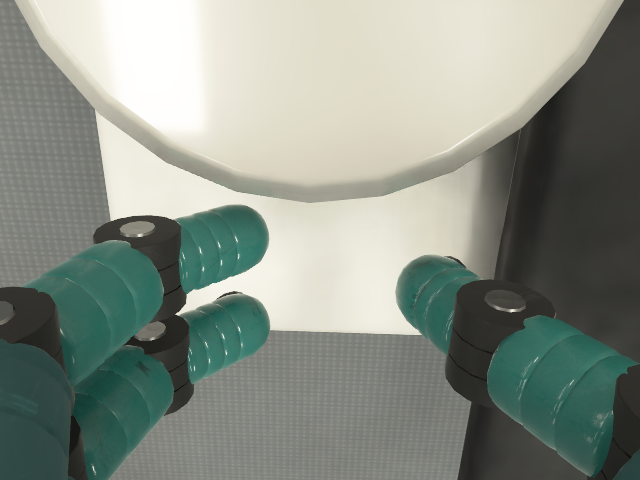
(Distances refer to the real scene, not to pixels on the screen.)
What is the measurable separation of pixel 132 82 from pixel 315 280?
0.404ft

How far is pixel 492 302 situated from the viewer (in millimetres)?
102

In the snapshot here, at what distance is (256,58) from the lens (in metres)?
0.068

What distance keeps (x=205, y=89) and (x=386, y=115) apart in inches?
0.94

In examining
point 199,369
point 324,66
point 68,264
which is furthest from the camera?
point 199,369

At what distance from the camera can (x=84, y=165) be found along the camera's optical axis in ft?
3.087

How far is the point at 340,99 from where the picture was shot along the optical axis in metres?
0.070

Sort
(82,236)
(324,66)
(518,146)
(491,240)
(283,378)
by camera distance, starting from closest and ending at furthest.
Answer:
(324,66) < (518,146) < (491,240) < (82,236) < (283,378)

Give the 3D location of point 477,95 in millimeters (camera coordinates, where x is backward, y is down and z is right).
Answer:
(-70, -19, 20)

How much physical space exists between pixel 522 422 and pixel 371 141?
5.7 cm

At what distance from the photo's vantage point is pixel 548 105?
0.142 m

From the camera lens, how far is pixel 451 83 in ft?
0.227

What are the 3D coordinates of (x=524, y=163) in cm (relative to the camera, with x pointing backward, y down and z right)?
(-15.3, -2.2, 5.8)

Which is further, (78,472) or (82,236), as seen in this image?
(82,236)

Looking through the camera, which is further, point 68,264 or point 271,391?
point 271,391

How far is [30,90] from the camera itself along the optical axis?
89.0cm

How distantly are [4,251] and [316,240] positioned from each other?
102.0cm

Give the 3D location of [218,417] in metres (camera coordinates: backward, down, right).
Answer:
(-1.169, 0.383, -0.219)

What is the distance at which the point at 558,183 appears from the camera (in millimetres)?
147

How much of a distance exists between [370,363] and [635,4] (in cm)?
102.3

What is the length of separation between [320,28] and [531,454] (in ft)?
0.569

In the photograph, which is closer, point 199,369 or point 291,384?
point 199,369

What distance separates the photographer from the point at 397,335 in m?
1.075
